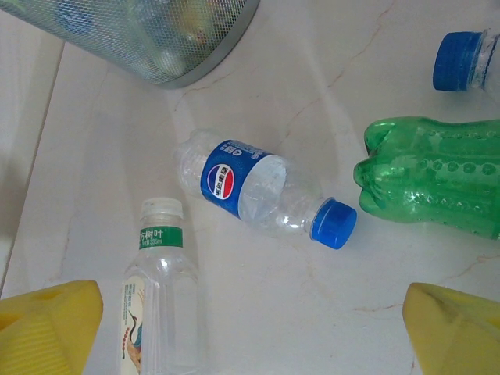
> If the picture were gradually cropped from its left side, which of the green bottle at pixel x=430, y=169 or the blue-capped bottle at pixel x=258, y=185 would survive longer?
the green bottle
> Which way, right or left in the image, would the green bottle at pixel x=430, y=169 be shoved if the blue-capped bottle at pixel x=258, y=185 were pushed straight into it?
right
